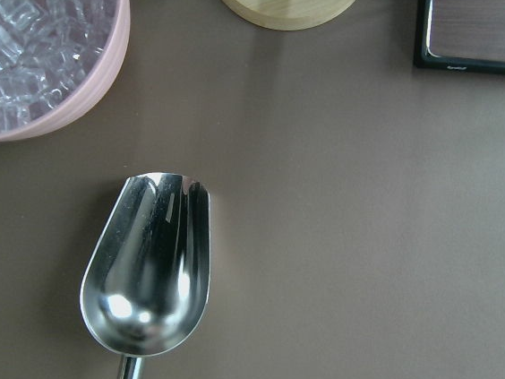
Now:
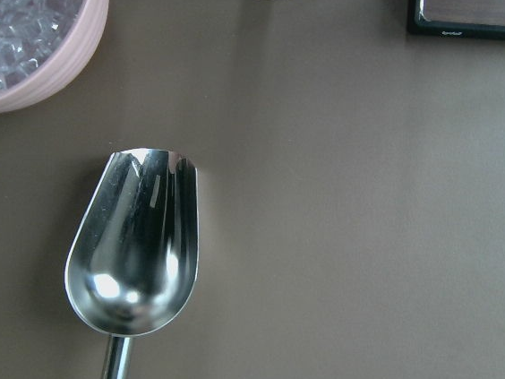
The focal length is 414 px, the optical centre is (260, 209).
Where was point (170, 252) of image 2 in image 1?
[182, 273]
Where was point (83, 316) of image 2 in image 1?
[97, 336]
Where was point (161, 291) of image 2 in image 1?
[173, 311]
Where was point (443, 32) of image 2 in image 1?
[448, 67]
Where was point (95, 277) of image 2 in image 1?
[109, 297]
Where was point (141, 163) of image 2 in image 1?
[156, 186]
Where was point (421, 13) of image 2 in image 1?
[427, 49]
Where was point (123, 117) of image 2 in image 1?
[138, 142]
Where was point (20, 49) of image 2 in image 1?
[43, 78]
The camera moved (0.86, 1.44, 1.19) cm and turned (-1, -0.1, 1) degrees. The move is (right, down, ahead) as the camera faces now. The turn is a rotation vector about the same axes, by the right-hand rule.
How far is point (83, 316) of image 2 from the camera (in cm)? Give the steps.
Match in image 1: (97, 336)
Lens distortion: small
Without the rotation = (97, 336) rotated by (1, 0.1, -1) degrees = (101, 331)
Disparity in x = 101 − 83 = 18 px
Pixels from centre = 101 − 260 = -159 px
Depth = (focal length × move right − pixels from centre × move ahead) / disparity = (414 × 0.86 − (-159) × 1.19) / 18 = (356.04 − (-189.21)) / 18 = 545.25 / 18 = 30.3 cm
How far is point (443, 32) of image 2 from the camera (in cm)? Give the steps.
Match in image 1: (448, 67)
Lens distortion: small
Without the rotation = (448, 67) rotated by (1, 0.1, -1) degrees = (447, 55)
Disparity in y = 55 − 32 = 23 px
Pixels from centre = 55 − 209 = -154 px
Depth = (focal length × move down − pixels from centre × move ahead) / disparity = (414 × 1.44 − (-154) × 1.19) / 23 = (596.16 − (-183.26)) / 23 = 779.42 / 23 = 33.9 cm
